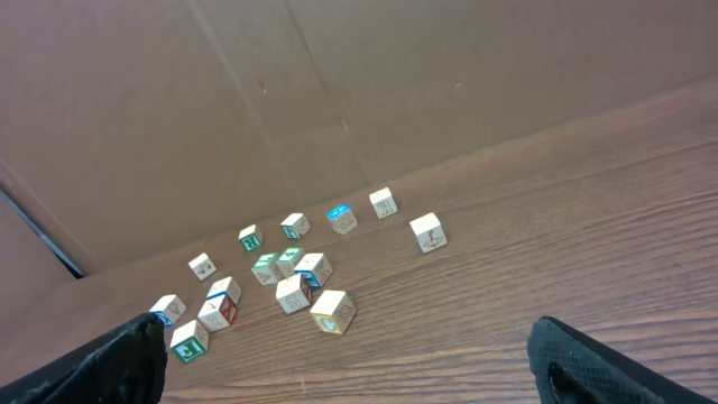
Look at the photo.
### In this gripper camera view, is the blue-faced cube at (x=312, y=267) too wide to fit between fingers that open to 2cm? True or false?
True.

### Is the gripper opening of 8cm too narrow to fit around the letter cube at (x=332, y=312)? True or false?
False.

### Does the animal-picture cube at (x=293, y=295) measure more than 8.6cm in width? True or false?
False.

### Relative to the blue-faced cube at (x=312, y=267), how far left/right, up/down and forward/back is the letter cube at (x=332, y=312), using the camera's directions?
3.0cm right; 2.8cm down; 8.5cm back.

